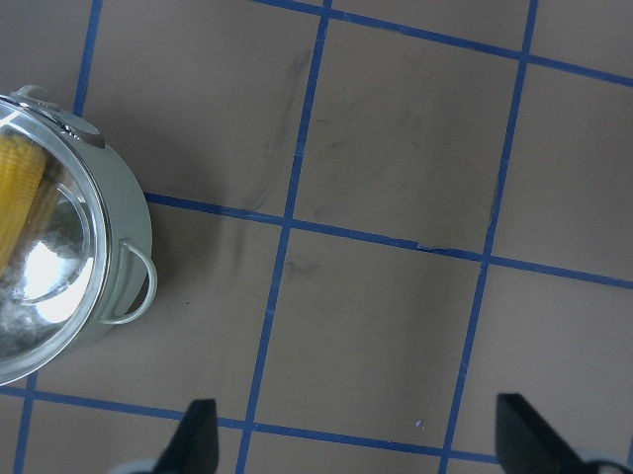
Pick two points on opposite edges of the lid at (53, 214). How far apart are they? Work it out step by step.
True span ≈ 19.1 cm
Opposite edges: (53, 124), (53, 356)
Apparent span = 356 − 124 = 232 px
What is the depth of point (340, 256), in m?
0.525
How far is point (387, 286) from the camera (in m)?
0.532
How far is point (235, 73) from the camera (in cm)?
50.4
